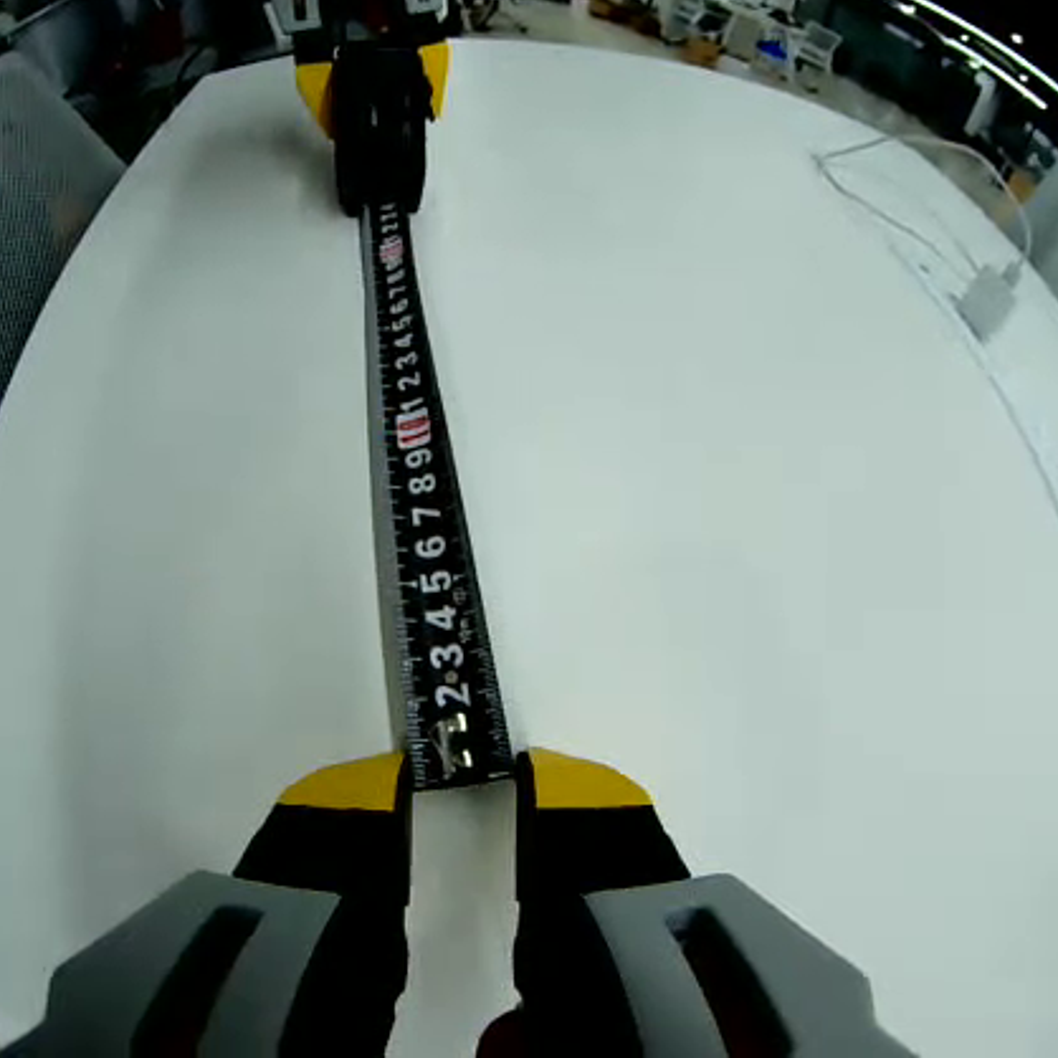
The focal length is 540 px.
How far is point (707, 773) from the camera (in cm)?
12.2
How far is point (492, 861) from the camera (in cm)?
10.9
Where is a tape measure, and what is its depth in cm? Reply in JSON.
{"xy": [454, 730], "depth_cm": 11.4}
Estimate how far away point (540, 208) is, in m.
0.243
